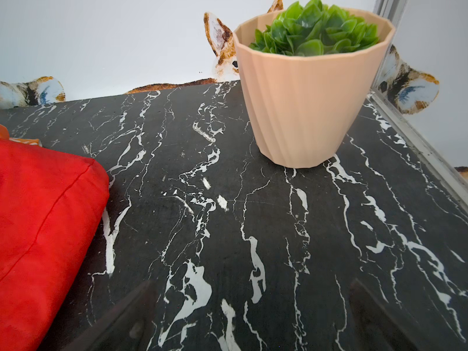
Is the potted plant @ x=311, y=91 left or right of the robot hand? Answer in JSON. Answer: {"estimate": "right"}
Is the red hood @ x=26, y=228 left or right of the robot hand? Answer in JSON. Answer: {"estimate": "left"}
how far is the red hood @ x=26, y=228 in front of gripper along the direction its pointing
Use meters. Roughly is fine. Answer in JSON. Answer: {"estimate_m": 0.06}
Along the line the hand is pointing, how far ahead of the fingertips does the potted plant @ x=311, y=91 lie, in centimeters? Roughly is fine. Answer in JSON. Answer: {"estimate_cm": 10}
